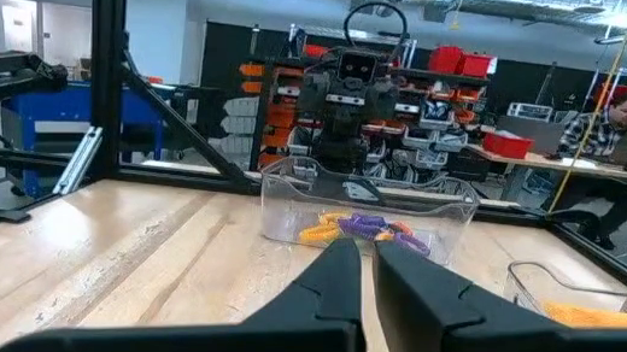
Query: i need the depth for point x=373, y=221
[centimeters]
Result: Close to 47.0 centimeters.
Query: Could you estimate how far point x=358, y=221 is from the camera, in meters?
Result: 0.471 meters, roughly.
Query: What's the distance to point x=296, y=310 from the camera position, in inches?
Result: Point x=296, y=310 sits about 2.4 inches away.
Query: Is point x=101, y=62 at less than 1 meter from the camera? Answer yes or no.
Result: yes
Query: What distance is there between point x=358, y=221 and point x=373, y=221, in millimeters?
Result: I get 17 millimeters.
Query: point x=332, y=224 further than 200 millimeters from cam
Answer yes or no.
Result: yes
